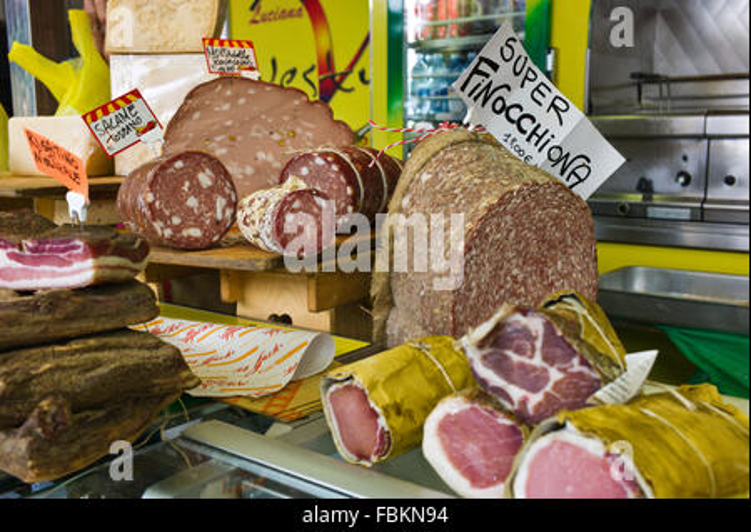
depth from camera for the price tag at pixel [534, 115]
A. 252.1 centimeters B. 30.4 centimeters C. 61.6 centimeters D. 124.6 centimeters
D
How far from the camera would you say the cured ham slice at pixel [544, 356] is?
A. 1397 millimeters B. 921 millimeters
B
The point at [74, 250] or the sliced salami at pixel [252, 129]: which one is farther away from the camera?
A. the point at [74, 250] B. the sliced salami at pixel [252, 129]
B
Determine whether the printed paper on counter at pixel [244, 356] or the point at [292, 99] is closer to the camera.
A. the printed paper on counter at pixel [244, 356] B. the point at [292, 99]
A
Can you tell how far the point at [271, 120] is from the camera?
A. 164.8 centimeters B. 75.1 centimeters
A
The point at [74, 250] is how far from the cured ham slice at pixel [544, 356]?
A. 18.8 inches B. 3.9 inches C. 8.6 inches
A
